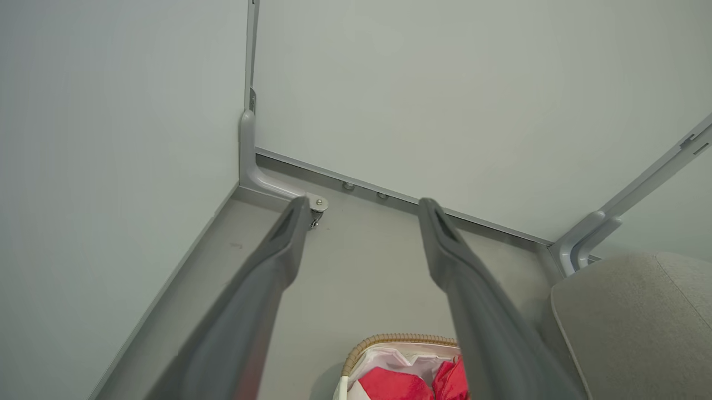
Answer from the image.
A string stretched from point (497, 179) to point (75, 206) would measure 29.8 inches.
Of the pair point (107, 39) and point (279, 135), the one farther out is point (279, 135).
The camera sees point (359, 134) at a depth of 25.2 inches.
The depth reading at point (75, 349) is 10.1 inches.
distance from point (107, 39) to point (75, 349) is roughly 11.8 inches
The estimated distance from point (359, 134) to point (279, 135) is 7.7 inches.
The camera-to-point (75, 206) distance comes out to 8.4 inches.
